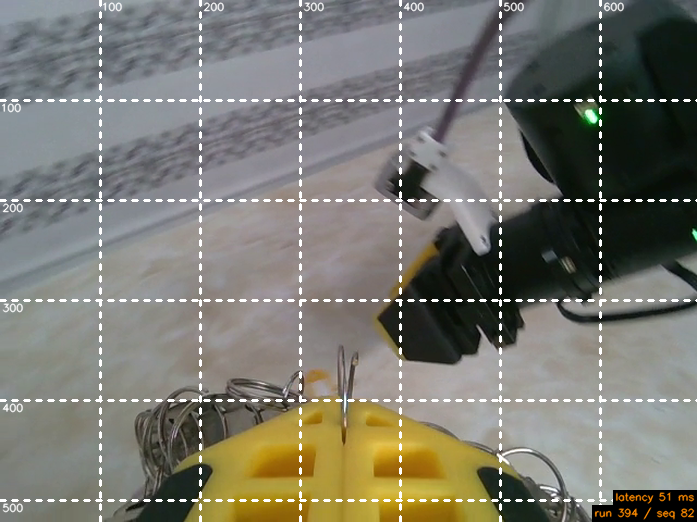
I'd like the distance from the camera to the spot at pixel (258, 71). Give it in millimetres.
The depth is 540 mm.
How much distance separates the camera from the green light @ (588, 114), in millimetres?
Depth: 171 mm.
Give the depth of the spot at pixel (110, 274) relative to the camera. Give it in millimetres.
Its depth is about 487 mm.
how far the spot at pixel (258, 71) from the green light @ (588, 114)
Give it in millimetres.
The distance is about 461 mm.
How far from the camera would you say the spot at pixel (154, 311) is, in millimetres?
Depth: 449 mm.
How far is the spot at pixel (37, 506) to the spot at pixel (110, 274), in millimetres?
approx 243 mm
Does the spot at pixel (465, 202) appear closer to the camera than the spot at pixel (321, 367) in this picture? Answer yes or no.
Yes.
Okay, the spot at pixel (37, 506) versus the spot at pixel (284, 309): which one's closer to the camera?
It's the spot at pixel (37, 506).
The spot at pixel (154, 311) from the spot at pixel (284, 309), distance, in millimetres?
Best guess: 138 mm.
